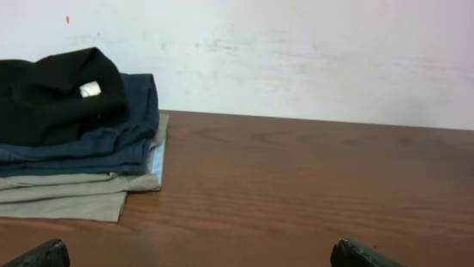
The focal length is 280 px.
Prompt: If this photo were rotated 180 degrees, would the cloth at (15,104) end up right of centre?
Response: yes

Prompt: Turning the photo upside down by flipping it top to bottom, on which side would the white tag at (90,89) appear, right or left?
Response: left

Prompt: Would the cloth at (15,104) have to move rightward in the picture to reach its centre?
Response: yes

